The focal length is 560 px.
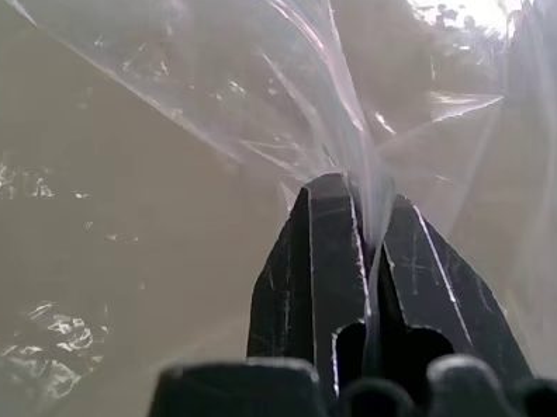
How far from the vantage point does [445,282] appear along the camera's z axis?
0.233 ft

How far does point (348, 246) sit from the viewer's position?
7.4 centimetres

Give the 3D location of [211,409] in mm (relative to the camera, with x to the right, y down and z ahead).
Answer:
(-6, 20, 56)

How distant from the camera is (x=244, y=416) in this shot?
0.183 feet

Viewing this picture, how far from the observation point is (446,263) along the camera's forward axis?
7.4 centimetres

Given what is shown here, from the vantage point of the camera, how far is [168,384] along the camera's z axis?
0.197ft

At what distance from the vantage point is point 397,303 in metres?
0.07

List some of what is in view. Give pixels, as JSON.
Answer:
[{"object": "crinkled clear plastic bag", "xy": [199, 58]}]

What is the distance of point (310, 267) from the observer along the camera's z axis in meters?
0.07

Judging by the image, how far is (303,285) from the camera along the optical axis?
0.226 ft

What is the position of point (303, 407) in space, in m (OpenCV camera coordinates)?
(0.003, 0.020, 0.057)
